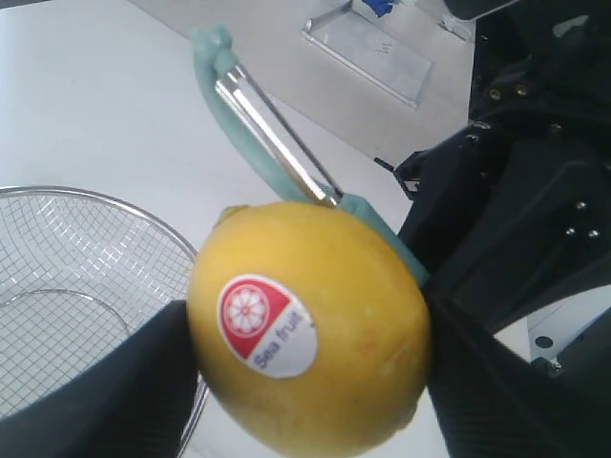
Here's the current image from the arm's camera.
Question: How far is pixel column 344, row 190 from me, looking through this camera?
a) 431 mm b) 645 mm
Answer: b

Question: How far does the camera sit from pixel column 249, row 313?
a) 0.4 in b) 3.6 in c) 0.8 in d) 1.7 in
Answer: b

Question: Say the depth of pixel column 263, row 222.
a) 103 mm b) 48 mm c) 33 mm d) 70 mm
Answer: a

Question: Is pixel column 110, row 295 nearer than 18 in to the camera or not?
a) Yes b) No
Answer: a

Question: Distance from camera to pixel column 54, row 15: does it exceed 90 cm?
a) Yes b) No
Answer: b

